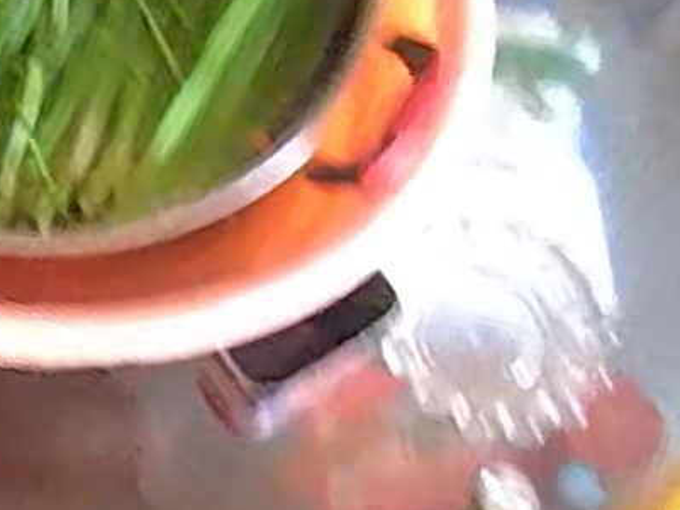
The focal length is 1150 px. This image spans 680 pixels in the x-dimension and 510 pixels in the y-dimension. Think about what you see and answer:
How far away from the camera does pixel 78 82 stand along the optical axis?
0.569m

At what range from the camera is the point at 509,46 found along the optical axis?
936 millimetres

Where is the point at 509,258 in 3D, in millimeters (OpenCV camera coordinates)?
(96, 1, 695)

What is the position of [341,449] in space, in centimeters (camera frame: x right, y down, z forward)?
(-0.2, 12.9, 77.2)

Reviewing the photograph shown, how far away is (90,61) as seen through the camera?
573 mm

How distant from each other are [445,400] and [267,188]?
180 millimetres

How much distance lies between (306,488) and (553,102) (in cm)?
35.6

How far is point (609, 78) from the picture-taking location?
1.259 meters

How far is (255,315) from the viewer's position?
1.673ft

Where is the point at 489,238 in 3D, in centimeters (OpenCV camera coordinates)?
(8.5, -1.0, 69.5)

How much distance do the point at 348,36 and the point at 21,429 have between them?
332 millimetres

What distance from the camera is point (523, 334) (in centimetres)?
69.2

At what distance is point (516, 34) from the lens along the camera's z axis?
3.077 ft

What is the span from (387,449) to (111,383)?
0.188 m

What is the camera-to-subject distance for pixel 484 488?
2.136 ft

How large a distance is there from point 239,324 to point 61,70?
0.559 ft

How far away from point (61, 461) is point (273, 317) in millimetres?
269

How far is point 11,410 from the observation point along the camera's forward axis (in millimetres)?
714
